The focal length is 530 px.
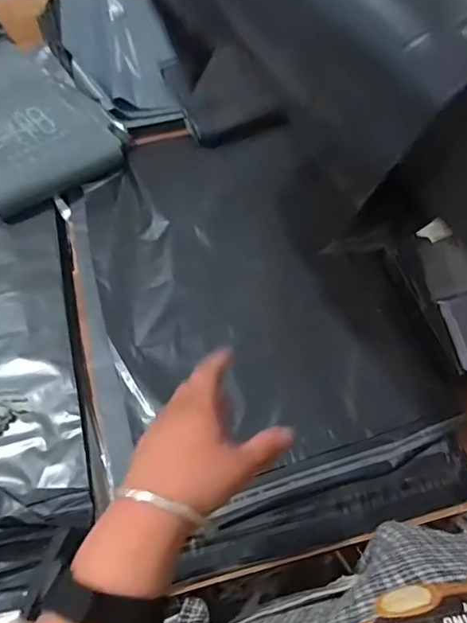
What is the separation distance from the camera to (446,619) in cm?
21.3

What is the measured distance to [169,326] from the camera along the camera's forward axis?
0.738 meters

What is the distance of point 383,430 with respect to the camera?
0.647 metres

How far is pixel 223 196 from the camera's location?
84.3 centimetres

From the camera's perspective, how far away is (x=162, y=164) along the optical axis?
36.20 inches

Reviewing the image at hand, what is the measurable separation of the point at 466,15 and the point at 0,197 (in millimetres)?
713

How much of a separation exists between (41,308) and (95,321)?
0.254 ft

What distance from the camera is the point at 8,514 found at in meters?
0.549

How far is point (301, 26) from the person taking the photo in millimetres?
280

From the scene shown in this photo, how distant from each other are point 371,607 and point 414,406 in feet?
1.456

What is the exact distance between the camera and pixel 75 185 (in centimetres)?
85.9

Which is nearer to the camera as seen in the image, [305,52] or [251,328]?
[305,52]

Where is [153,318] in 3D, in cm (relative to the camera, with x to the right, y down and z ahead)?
(-11.2, 1.2, 74.3)

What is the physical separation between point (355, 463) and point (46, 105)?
728mm

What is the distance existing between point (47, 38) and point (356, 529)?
3.294 feet

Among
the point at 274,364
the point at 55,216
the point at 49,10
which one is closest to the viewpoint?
the point at 274,364

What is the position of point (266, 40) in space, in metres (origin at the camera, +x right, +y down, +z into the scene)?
(0.018, -0.139, 0.290)

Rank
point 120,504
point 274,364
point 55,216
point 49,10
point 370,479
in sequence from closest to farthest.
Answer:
1. point 120,504
2. point 370,479
3. point 274,364
4. point 55,216
5. point 49,10

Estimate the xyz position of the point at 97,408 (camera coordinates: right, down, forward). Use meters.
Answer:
(-0.178, 0.128, 0.686)

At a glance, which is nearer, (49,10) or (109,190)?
(109,190)

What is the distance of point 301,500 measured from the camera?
61.3cm

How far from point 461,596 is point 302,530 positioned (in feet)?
1.284

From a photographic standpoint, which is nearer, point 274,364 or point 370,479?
point 370,479
